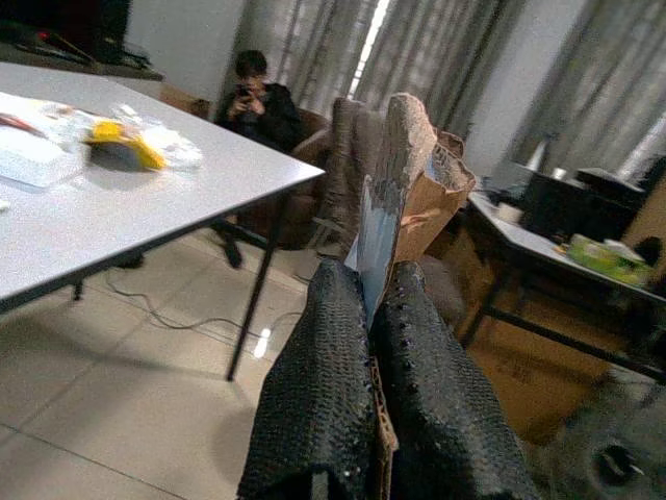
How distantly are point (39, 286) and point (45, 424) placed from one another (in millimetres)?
931

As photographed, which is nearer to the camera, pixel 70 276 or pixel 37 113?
pixel 70 276

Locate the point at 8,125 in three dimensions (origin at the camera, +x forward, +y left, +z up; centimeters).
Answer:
(53.1, 41.9, 15.4)

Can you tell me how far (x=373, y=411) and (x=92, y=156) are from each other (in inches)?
27.29

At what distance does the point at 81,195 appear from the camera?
0.508 meters

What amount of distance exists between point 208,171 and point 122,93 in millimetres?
560

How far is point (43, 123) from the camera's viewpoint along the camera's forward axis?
55.4cm

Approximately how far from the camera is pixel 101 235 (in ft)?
1.478

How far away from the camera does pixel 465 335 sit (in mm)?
1409

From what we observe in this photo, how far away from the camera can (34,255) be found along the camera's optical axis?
1.246 ft

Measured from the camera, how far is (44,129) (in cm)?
54.8

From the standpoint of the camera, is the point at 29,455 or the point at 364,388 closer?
the point at 364,388

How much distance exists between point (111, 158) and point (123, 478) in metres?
0.793

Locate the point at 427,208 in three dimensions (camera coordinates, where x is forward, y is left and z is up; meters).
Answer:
(0.091, -0.020, 0.008)

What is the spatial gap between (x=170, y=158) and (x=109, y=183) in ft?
0.521

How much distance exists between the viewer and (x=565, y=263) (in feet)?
4.063

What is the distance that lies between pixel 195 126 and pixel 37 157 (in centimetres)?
57.1

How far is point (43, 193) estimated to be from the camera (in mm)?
479

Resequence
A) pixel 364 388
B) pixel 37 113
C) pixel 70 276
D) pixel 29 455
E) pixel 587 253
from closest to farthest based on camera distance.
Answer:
pixel 364 388
pixel 70 276
pixel 37 113
pixel 29 455
pixel 587 253

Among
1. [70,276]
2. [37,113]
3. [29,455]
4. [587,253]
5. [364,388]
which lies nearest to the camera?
[364,388]

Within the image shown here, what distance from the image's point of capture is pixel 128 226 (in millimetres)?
490

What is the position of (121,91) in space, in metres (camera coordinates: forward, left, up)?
(1.122, 0.579, 0.419)

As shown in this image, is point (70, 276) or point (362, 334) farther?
point (70, 276)
